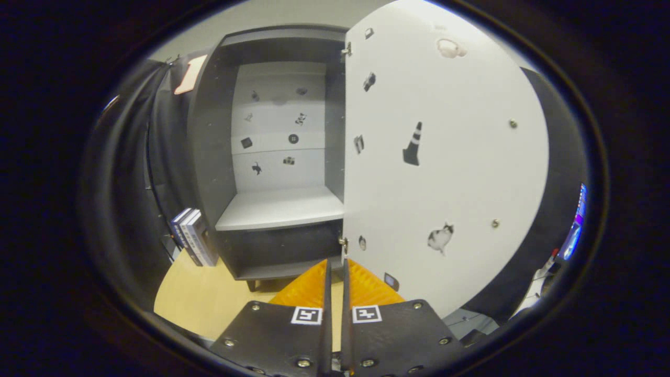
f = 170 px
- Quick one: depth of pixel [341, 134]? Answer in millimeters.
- Roughly 442 mm.
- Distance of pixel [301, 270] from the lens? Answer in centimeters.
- Around 44.7 cm.
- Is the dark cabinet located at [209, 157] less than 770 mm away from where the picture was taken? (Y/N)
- Y
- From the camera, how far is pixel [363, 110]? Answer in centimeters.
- Pixel [363, 110] sits about 26.2 cm away.
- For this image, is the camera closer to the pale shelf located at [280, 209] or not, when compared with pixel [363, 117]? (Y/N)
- N
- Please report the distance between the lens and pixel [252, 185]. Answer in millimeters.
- Roughly 576 mm from the viewpoint.
